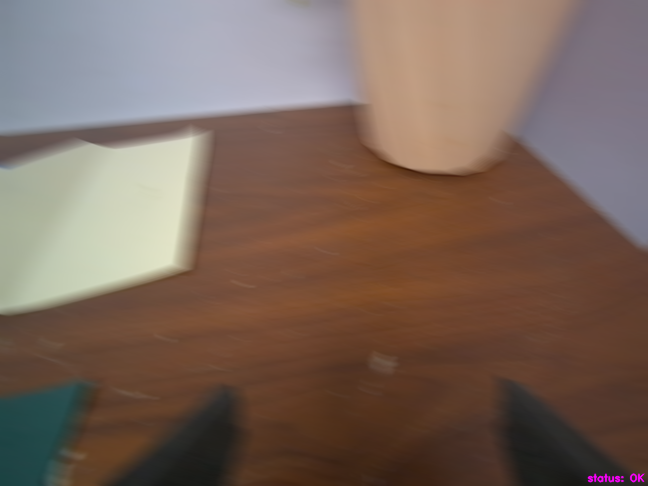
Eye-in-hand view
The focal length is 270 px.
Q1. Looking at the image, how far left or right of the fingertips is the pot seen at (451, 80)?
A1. Around 3.0 inches to the right.

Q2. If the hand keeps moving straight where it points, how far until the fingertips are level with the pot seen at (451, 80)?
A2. I'd say 8.0 inches.

